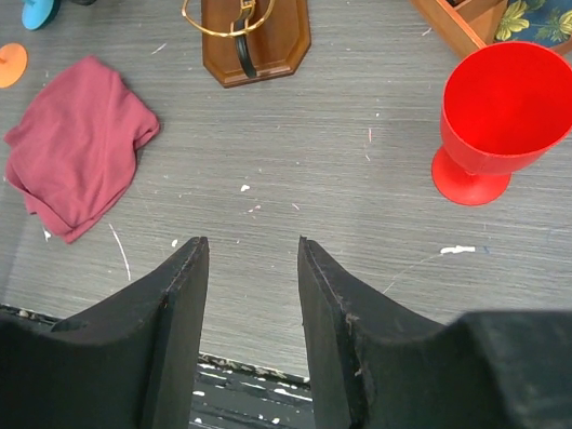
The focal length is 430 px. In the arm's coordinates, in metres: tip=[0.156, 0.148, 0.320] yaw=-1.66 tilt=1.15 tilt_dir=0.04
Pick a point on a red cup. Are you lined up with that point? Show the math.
Red cup: pixel (515, 94)
Spot straight below the gripper: (341, 288)
Error right in the picture: about 0.153 m
Error up in the picture: about 0.140 m
Picture right, in the arm's axes = (cos(yaw), sin(yaw)) = (cos(-1.66), sin(-1.66)) = (-0.089, -0.996)
Picture up, in the arm's axes = (-sin(yaw), cos(yaw)) = (0.996, -0.089)
Move = error right * picture right + error up * picture up = 0.153 * (-0.089, -0.996) + 0.140 * (0.996, -0.089) = (0.126, -0.165) m
Target = tip + move = (0.156, 0.148) + (0.126, -0.165) = (0.282, -0.017) m
Length of the move = sqrt(0.126^2 + (-0.165)^2) = 0.208 m
Lined up (within 0.02 m)? 0.208 >= 0.02, so no
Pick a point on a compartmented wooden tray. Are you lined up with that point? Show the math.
Compartmented wooden tray: pixel (466, 25)
Spot straight below the gripper: (341, 288)
Error right in the picture: about 0.141 m
Error up in the picture: about 0.251 m
Picture right, in the arm's axes = (cos(yaw), sin(yaw)) = (cos(-1.66), sin(-1.66)) = (-0.089, -0.996)
Picture up, in the arm's axes = (-sin(yaw), cos(yaw)) = (0.996, -0.089)
Move = error right * picture right + error up * picture up = 0.141 * (-0.089, -0.996) + 0.251 * (0.996, -0.089) = (0.237, -0.163) m
Target = tip + move = (0.156, 0.148) + (0.237, -0.163) = (0.393, -0.015) m
Length of the move = sqrt(0.237^2 + (-0.163)^2) = 0.288 m
Lined up (within 0.02 m)? 0.288 >= 0.02, so no
